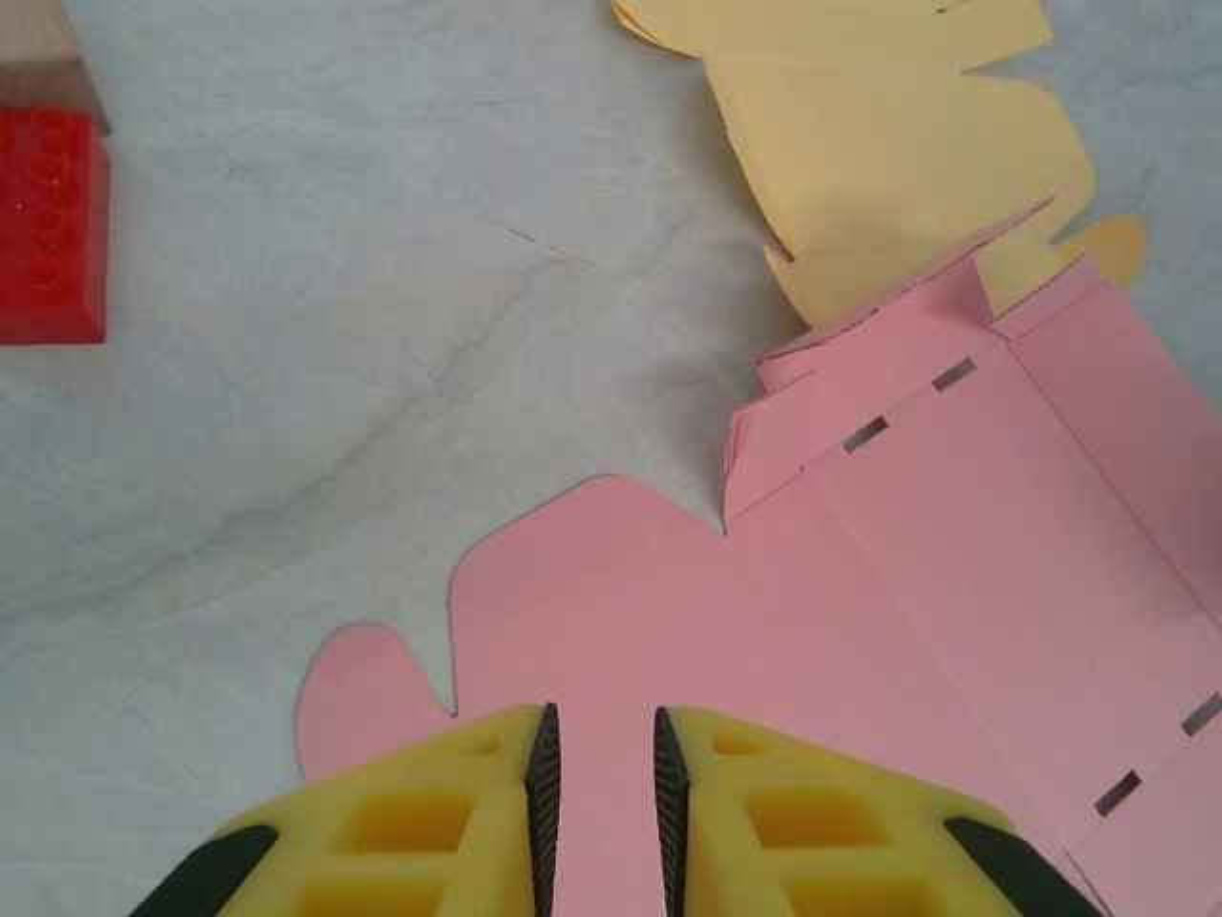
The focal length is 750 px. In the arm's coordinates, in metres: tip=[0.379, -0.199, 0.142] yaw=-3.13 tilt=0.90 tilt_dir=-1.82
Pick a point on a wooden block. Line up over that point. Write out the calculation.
Wooden block: pixel (39, 48)
Spot straight below the gripper: (466, 764)
Gap right in the picture ~ -0.132 m
Gap up in the picture ~ 0.179 m
Picture right, in the arm's axes = (cos(yaw), sin(yaw)) = (cos(-3.13), sin(-3.13)) = (-1.000, -0.012)
Picture up, in the arm's axes = (-sin(yaw), cos(yaw)) = (0.012, -1.000)
Move = gap right * picture right + gap up * picture up = -0.132 * (-1.000, -0.012) + 0.179 * (0.012, -1.000) = (0.134, -0.177) m
Goal = tip + move = (0.379, -0.199) + (0.134, -0.177) = (0.513, -0.376) m
Length of the move = sqrt(0.134**2 + (-0.177)**2) = 0.222 m
Lined up to begin with (within 0.02 m)? 0.222 >= 0.02, so no
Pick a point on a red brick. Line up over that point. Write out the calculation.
Red brick: pixel (48, 226)
Spot straight below the gripper: (466, 764)
Gap right in the picture ~ -0.123 m
Gap up in the picture ~ 0.132 m
Picture right, in the arm's axes = (cos(yaw), sin(yaw)) = (cos(-3.13), sin(-3.13)) = (-1.000, -0.012)
Picture up, in the arm's axes = (-sin(yaw), cos(yaw)) = (0.012, -1.000)
Move = gap right * picture right + gap up * picture up = -0.123 * (-1.000, -0.012) + 0.132 * (0.012, -1.000) = (0.125, -0.131) m
Goal = tip + move = (0.379, -0.199) + (0.125, -0.131) = (0.504, -0.330) m
Length of the move = sqrt(0.125**2 + (-0.131)**2) = 0.181 m
Lined up to begin with (within 0.02 m)? 0.181 >= 0.02, so no
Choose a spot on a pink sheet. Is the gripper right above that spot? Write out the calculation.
Pink sheet: pixel (860, 612)
Spot straight below the gripper: (466, 764)
Gap right in the picture ~ 0.128 m
Gap up in the picture ~ 0.047 m
Picture right, in the arm's axes = (cos(yaw), sin(yaw)) = (cos(-3.13), sin(-3.13)) = (-1.000, -0.012)
Picture up, in the arm's axes = (-sin(yaw), cos(yaw)) = (0.012, -1.000)
Move = gap right * picture right + gap up * picture up = 0.128 * (-1.000, -0.012) + 0.047 * (0.012, -1.000) = (-0.127, -0.049) m
Goal = tip + move = (0.379, -0.199) + (-0.127, -0.049) = (0.252, -0.248) m
Length of the move = sqrt((-0.127)**2 + (-0.049)**2) = 0.136 m
Lined up (within 0.02 m)? 0.136 >= 0.02, so no
